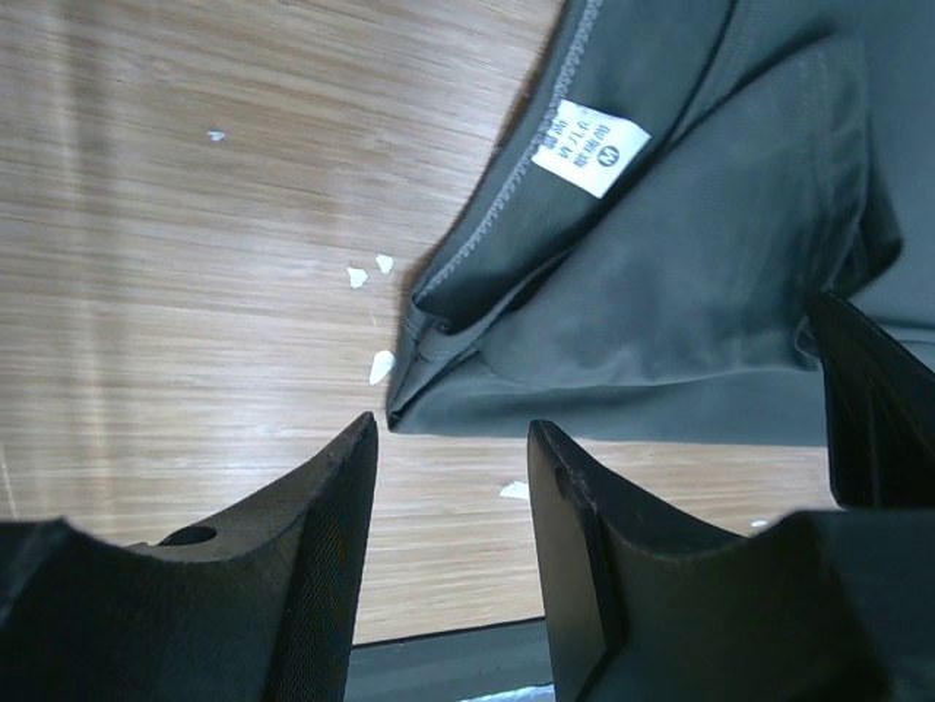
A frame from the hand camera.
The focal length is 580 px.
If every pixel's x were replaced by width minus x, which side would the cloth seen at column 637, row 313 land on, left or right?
Left.
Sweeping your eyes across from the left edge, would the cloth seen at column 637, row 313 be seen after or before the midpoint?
After.
